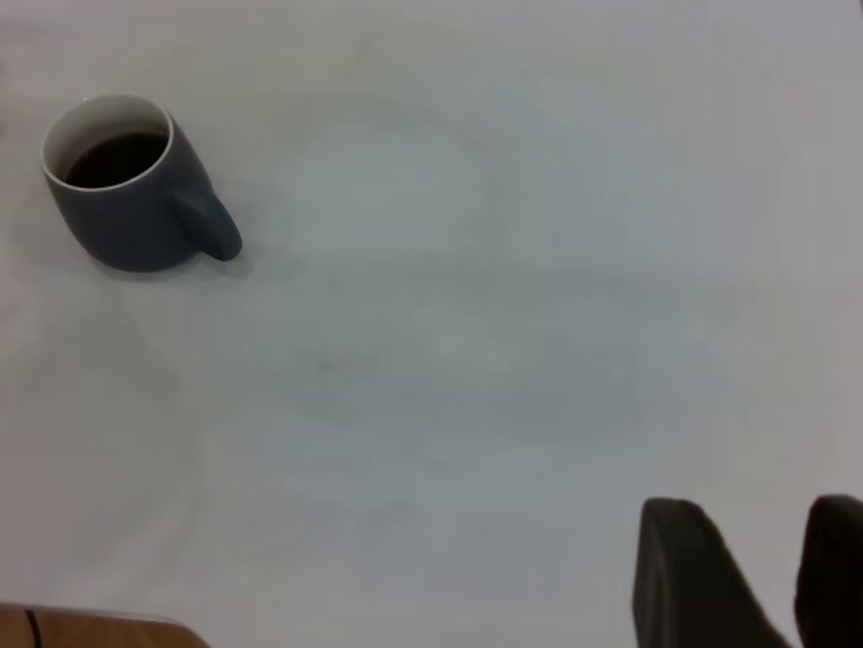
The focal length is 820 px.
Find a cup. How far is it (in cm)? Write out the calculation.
Location: (130, 201)
Edges: (84, 102), (173, 265)
Size in pixels = √((173 − 84)² + (265 − 102)²) = 186 px
Physical size ≈ 11.7 cm
Depth = focal length × physical size / size in pixels = 820 × 11.7 / 186 = 51.6 cm
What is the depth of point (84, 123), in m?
0.53
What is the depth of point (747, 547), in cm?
47.3
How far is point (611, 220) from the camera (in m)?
0.59
